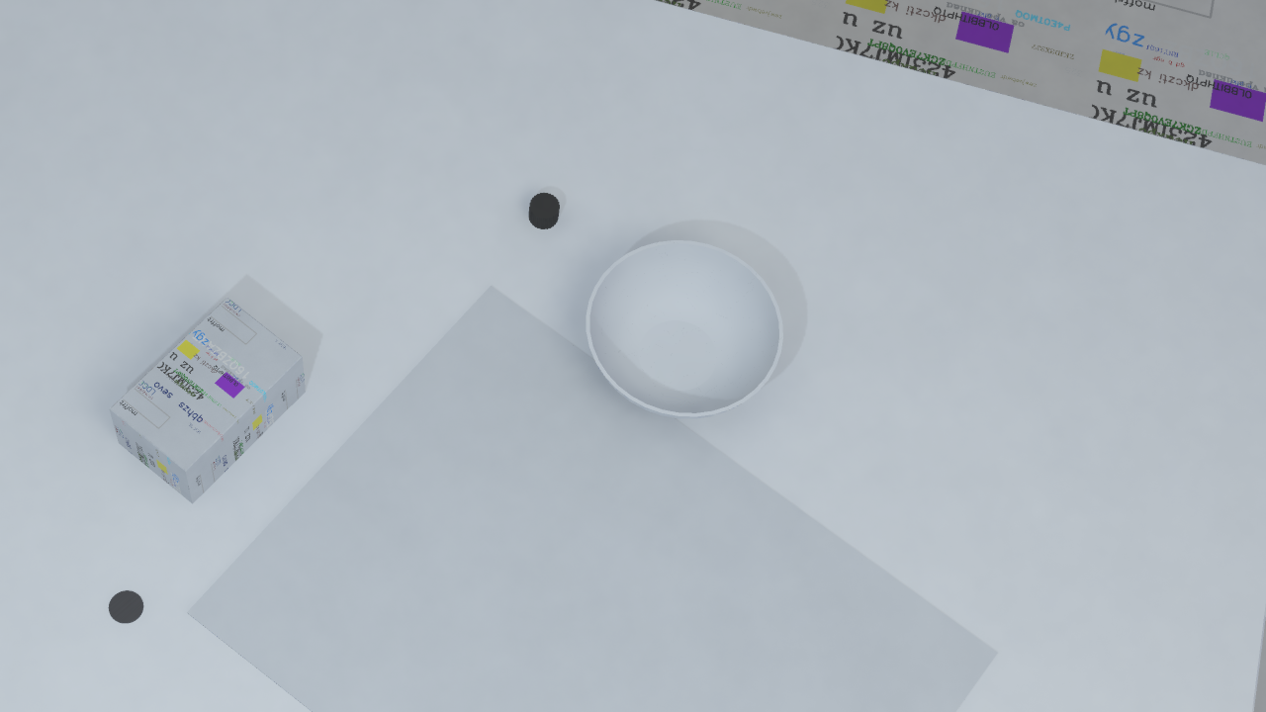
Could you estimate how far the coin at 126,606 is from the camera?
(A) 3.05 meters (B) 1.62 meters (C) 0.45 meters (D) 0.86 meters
(B)
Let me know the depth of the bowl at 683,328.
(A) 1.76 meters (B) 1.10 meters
(A)
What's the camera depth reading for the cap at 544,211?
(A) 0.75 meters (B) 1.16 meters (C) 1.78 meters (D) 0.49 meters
(C)
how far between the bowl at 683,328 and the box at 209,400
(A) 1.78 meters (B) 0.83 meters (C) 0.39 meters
(C)
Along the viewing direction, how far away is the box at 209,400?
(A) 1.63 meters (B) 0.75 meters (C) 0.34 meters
(A)
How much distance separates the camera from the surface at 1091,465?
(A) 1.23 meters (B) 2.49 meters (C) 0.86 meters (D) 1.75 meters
(D)
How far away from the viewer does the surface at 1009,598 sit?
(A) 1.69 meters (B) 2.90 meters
(A)
